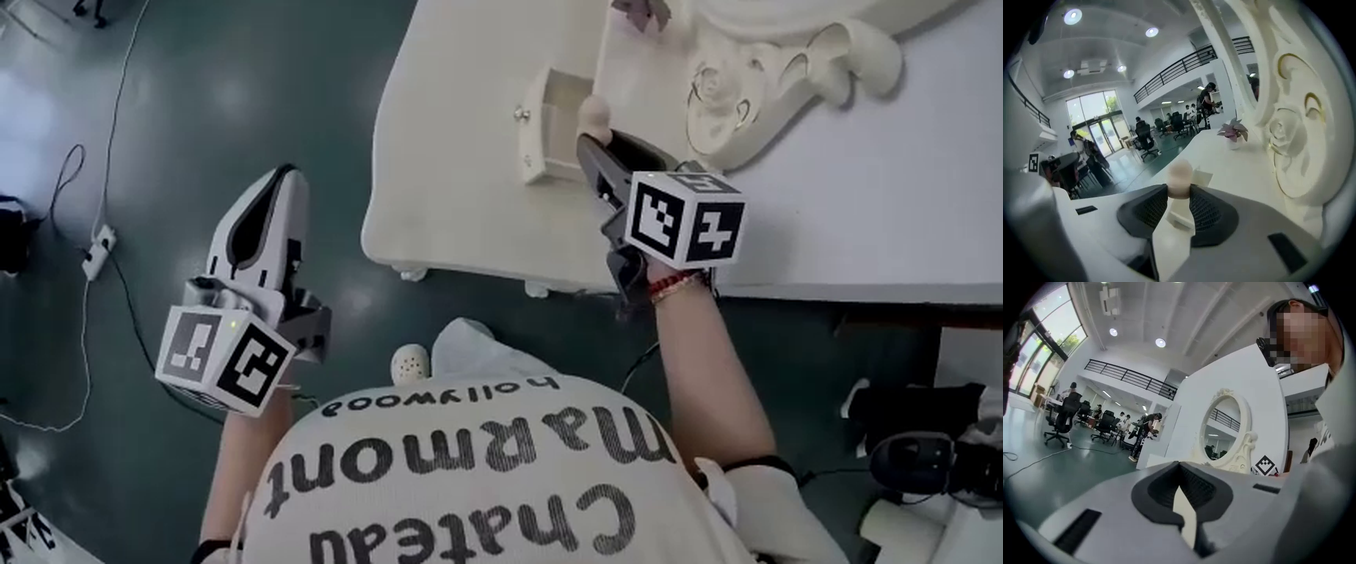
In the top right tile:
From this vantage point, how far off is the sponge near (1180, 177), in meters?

0.10 meters

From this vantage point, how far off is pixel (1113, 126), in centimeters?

453 centimeters

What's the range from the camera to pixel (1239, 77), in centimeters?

34 centimeters

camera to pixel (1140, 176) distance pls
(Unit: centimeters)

173 centimeters

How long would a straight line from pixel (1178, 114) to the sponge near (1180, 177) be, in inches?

144 inches

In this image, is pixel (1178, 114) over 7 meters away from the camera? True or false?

false

